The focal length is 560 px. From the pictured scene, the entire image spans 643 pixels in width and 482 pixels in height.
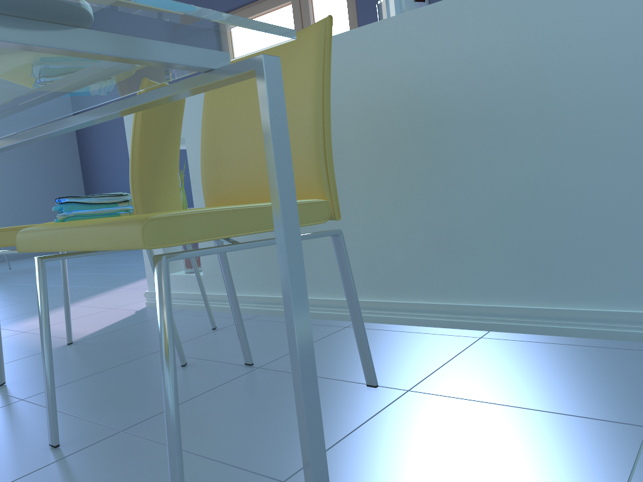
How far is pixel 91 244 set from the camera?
77cm

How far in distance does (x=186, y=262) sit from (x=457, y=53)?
1226mm

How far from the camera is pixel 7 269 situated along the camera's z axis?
189 inches

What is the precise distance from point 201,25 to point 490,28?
2.87 feet

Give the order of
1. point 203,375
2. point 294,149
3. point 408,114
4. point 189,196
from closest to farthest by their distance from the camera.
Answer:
point 294,149 → point 203,375 → point 408,114 → point 189,196

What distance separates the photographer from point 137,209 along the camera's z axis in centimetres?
132

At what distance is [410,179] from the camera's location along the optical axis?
144 centimetres

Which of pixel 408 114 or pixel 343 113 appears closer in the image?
pixel 408 114

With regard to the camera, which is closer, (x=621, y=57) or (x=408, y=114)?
(x=621, y=57)

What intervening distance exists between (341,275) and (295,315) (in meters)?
0.36

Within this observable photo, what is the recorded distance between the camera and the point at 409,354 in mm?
1244

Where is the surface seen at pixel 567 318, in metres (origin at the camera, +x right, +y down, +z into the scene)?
(0.55, 0.17, 1.24)

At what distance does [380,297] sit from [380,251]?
13 cm

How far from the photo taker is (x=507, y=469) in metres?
0.73

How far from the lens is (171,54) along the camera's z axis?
65cm

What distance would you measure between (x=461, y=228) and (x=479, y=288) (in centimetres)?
15

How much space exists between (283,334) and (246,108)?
26.6 inches

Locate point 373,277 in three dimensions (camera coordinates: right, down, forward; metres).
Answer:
(0.15, 0.10, 1.55)

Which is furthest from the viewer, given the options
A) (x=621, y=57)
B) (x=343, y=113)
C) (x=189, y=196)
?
(x=189, y=196)

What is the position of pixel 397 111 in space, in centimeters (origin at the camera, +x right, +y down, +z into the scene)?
(20, -33, 144)

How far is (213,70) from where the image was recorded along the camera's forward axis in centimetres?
70

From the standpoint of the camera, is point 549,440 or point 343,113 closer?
point 549,440

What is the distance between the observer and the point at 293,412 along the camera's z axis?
3.26 ft
